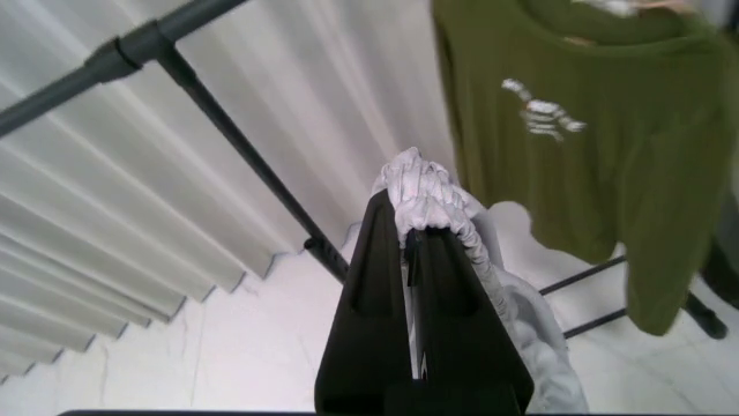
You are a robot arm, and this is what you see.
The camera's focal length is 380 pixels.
Looking through the camera, the spot at pixel (x=312, y=139) is about 1.28 m away.
The scene depth at the spot at pixel (x=323, y=166) is 1.39 m.
The additional distance from the camera to the spot at pixel (x=181, y=299), beyond the spot at pixel (x=282, y=52), is 0.73 m.
Taking depth into account, the spot at pixel (x=67, y=260) and the spot at pixel (x=323, y=166) are 0.99 m apart.
